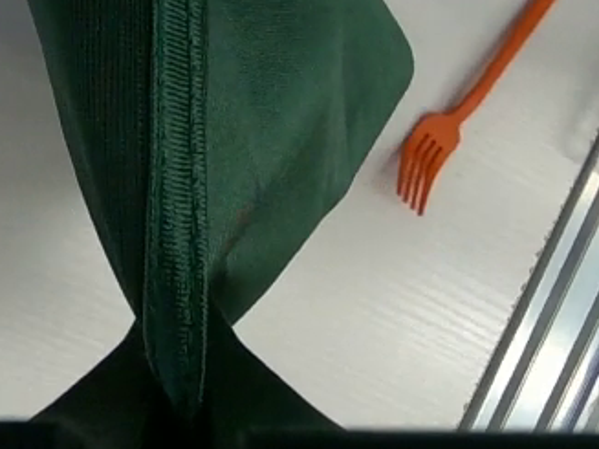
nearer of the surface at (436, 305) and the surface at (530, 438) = The surface at (530, 438)
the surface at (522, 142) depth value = 358 millimeters
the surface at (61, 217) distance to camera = 263 millimeters
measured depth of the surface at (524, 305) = 378 millimeters
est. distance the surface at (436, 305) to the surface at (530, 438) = 323 millimeters
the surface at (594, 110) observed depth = 374 millimeters
